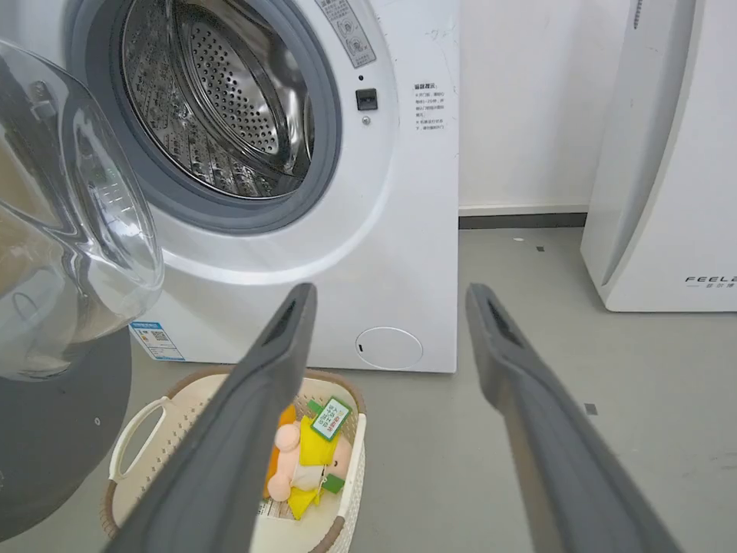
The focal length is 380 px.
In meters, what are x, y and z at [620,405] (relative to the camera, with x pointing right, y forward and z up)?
(0.408, 0.592, -0.208)

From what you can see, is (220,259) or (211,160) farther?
(211,160)

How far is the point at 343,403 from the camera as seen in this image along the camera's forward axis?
1.755 ft

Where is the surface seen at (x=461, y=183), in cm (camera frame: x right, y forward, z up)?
(24.0, 96.2, 24.0)

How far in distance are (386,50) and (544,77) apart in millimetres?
576

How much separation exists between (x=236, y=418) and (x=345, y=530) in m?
0.411

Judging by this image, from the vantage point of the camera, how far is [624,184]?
0.623 meters

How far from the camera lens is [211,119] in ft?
2.693

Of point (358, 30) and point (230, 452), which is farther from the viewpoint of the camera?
point (358, 30)

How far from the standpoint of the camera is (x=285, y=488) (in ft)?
1.663

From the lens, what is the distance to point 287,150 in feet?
2.826

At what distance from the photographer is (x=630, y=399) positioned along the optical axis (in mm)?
595

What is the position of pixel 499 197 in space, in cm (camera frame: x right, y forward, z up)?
(33.9, 96.5, 20.6)

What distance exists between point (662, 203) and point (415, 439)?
20.95 inches

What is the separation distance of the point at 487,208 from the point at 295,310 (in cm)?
96.5

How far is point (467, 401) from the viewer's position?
25.27 inches

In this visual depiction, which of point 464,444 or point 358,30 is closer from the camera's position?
point 358,30

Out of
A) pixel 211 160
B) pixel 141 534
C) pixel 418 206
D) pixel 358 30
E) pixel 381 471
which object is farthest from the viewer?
pixel 211 160

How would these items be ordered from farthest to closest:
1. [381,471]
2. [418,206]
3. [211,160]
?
1. [211,160]
2. [381,471]
3. [418,206]

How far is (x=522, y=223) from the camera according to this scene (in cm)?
99.6

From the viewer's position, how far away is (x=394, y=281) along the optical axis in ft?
1.765

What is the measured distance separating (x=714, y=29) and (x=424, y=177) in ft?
1.274

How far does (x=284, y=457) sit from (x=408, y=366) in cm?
24.9
